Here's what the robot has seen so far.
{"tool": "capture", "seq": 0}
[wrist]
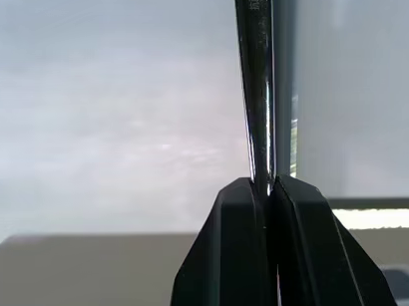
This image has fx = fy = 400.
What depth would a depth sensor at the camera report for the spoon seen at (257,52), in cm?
Close to 9.2 centimetres.
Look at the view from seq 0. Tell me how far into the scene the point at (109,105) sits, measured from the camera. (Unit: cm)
Looks like 81.9 centimetres.
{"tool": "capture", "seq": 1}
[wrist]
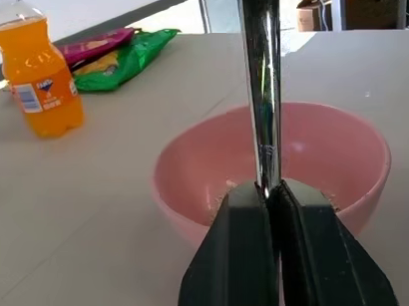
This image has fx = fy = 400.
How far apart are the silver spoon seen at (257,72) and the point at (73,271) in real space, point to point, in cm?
20.9 centimetres or so.
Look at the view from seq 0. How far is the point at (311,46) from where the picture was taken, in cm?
The camera is 80.6 centimetres from the point at (311,46).
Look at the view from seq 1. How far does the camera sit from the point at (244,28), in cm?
Somewhere near 9.0 centimetres.
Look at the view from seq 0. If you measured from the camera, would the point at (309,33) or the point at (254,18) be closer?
The closer one is the point at (254,18).
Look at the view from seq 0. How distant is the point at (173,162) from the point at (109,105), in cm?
I get 17.6 centimetres.
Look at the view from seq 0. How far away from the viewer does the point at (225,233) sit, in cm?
Close to 7.0 centimetres.
